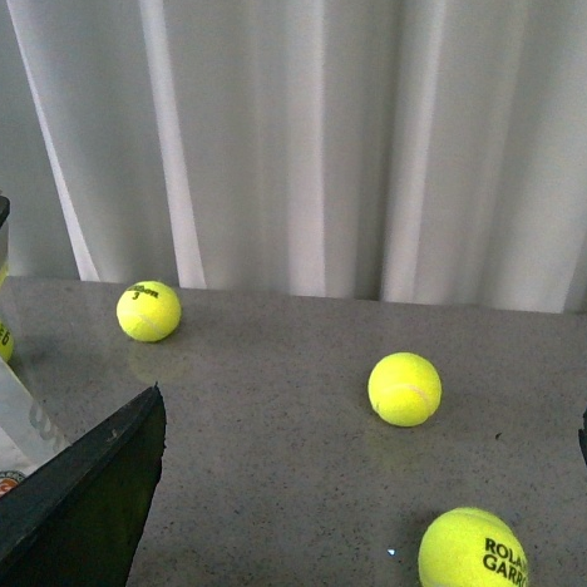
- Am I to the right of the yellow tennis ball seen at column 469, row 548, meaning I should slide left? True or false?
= False
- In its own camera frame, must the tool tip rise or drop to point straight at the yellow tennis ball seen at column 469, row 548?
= down
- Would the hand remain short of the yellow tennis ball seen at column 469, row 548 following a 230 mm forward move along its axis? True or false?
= False
